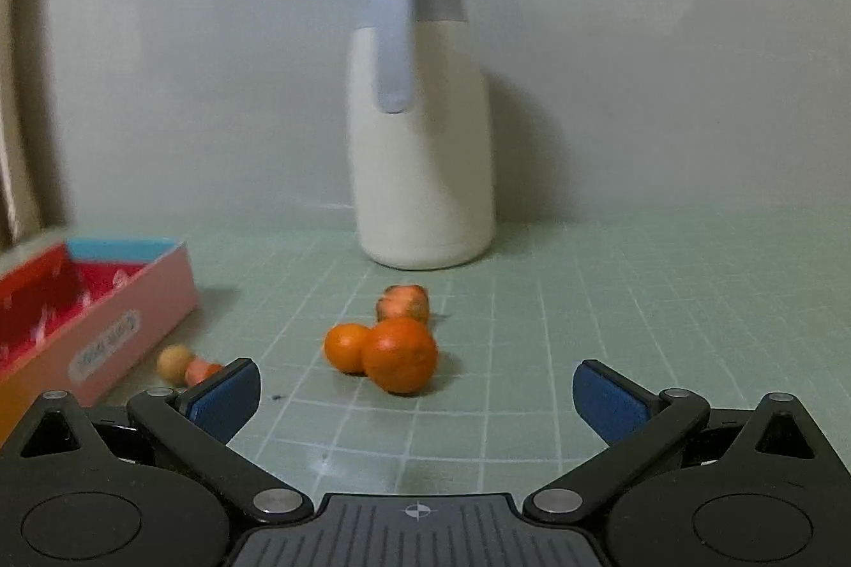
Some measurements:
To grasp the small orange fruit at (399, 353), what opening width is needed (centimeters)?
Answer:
4.1
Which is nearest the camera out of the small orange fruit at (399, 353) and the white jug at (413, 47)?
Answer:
small orange fruit
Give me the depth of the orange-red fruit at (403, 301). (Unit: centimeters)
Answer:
30.5
